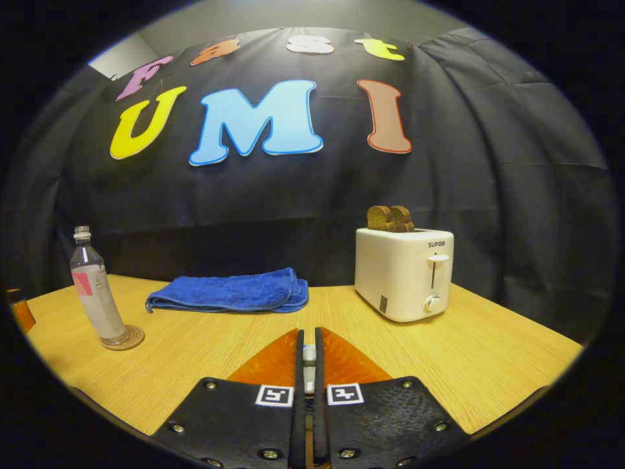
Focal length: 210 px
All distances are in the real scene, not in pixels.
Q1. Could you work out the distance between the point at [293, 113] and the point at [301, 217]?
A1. 0.332m

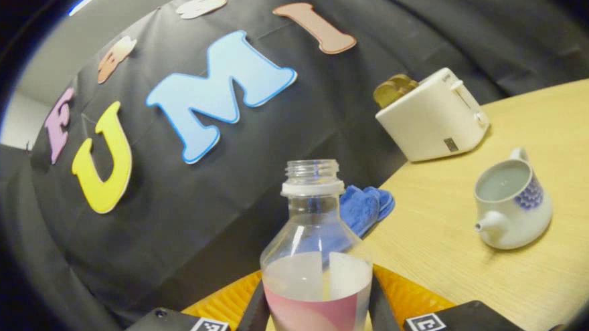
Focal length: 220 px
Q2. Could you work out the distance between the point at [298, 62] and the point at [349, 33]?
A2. 0.255m

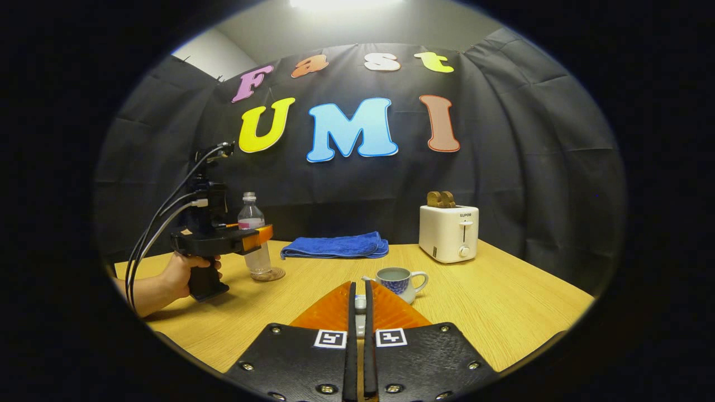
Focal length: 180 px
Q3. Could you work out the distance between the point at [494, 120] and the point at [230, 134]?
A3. 1.262m

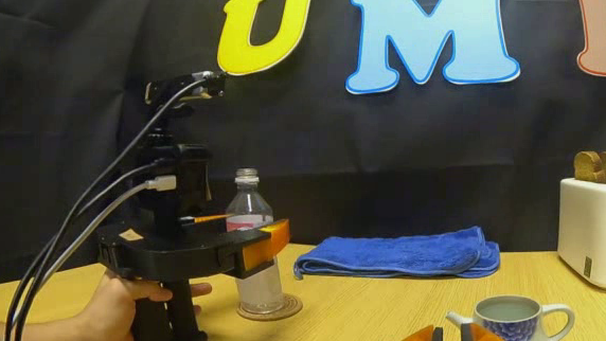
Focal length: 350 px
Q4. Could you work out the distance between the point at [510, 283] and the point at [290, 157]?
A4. 0.539m

